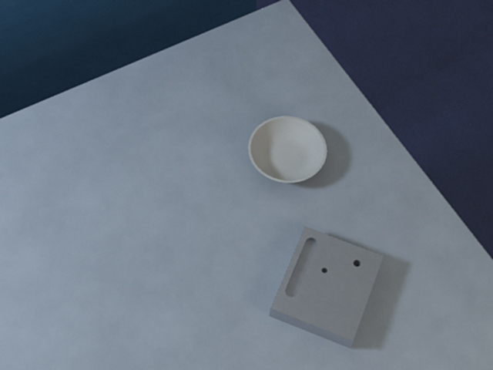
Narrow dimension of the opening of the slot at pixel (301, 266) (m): 0.014 m
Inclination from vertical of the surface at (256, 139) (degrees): 37°
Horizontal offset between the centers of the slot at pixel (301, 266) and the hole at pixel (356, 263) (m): 0.065 m
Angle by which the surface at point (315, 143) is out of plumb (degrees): 41°
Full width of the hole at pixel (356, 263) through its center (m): 0.009 m
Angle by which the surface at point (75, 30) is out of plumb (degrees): 0°
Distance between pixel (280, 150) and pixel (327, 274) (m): 0.187 m
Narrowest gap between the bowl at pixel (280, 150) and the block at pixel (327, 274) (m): 0.061 m
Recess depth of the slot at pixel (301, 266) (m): 0.007 m
